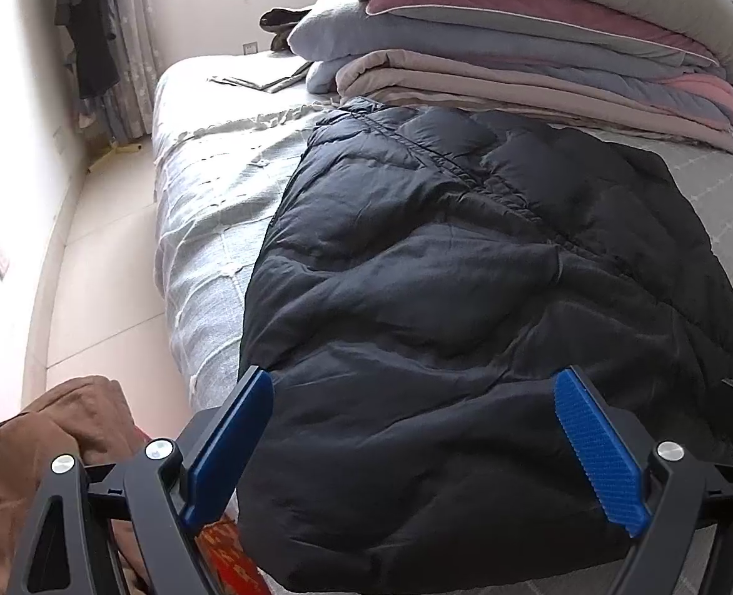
- farther one between point (308, 256) and point (302, 334): Point (308, 256).
- depth at point (143, 36): 111.5 centimeters.
- point (429, 368) vs point (186, 164) nearer camera: Point (429, 368).
- 3D dist point (302, 334) to point (186, 164): 40.6 centimeters.
- point (303, 258)/point (628, 366) farther from lens: Point (303, 258).
